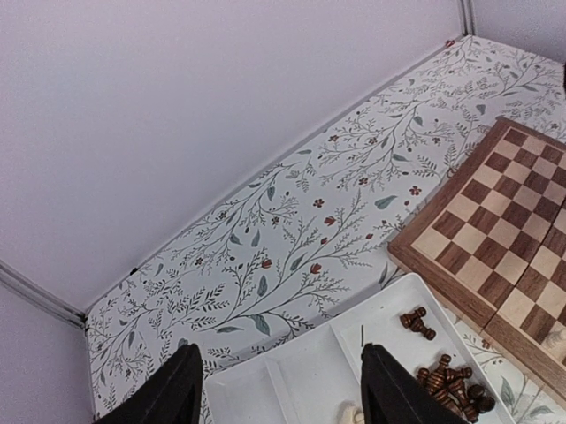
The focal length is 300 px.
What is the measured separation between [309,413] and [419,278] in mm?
182

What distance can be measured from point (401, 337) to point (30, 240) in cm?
60.5

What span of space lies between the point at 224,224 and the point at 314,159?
0.190 meters

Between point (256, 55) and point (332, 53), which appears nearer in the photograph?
point (256, 55)

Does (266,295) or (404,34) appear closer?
(266,295)

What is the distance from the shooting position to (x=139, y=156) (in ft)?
1.487

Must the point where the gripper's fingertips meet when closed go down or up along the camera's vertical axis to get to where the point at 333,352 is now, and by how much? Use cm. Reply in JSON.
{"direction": "down", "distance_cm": 10.5}

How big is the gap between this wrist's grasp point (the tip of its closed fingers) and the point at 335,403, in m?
0.231

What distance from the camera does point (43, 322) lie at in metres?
0.448

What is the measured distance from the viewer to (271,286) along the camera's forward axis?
0.389 metres

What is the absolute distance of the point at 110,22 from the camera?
0.323 m

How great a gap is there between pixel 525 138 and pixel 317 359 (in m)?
0.402

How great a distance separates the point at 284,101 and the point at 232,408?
0.485 meters

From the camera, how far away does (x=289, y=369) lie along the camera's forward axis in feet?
1.003

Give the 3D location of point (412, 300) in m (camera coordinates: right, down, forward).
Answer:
(0.143, 0.101, 0.296)

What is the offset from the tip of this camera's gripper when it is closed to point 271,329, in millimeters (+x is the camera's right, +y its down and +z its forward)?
(-11, 98, 255)

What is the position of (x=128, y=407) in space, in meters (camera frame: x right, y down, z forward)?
(-0.036, 0.048, 0.055)

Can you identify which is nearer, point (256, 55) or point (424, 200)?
point (424, 200)

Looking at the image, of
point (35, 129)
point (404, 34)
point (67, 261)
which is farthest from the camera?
point (404, 34)

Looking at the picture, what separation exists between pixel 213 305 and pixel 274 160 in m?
0.284

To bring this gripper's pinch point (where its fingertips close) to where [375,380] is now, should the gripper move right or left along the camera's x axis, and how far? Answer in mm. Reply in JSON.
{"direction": "right", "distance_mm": 29}

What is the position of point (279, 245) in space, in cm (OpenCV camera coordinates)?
(-0.1, 5.3, 42.6)

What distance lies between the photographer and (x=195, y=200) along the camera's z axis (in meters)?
0.544

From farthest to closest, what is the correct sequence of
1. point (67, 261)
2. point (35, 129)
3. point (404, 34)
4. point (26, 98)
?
point (404, 34) > point (67, 261) > point (35, 129) > point (26, 98)

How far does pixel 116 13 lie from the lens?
320mm

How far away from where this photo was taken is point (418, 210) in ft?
1.192

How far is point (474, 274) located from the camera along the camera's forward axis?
0.259 meters
